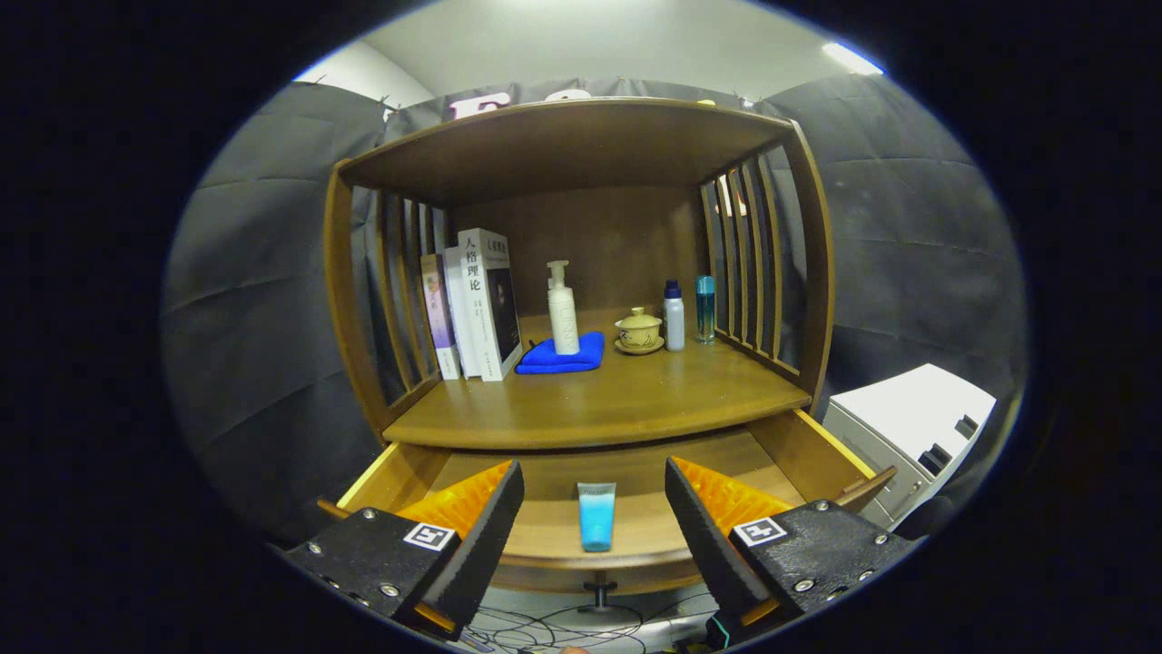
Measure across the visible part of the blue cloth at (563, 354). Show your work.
True size ≈ 14.4 cm
Opposite edges: (519, 362), (603, 348)
Apparent size = sqrt((603 - 519)^2 + (362 - 348)^2) = 85 px
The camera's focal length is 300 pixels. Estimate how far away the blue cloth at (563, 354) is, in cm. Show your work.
Depth = focal length * true size / apparent size = 300 * 14.4 / 85 = 50.8 cm
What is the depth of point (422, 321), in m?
0.435
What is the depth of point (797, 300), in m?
0.955
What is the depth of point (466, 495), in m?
0.104
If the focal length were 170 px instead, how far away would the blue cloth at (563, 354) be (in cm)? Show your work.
Depth = focal length * true size / apparent size = 170 * 14.4 / 85 = 28.8 cm
